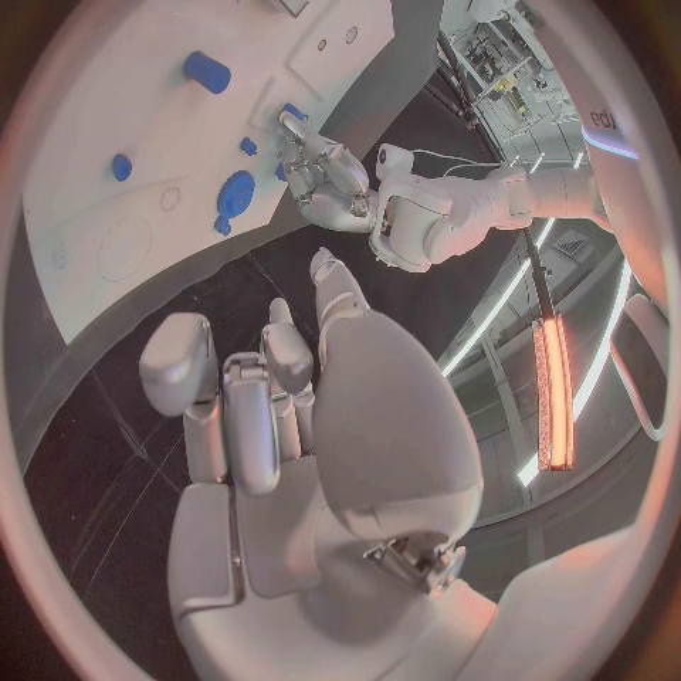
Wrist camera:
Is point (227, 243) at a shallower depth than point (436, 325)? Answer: yep
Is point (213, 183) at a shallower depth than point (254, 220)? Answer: yep
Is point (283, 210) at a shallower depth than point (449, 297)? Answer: yep
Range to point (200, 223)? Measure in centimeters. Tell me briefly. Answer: The camera sees point (200, 223) at a depth of 19.8 centimeters.
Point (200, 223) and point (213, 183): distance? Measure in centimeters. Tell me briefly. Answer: The segment joining point (200, 223) and point (213, 183) has a length of 5.0 centimeters.
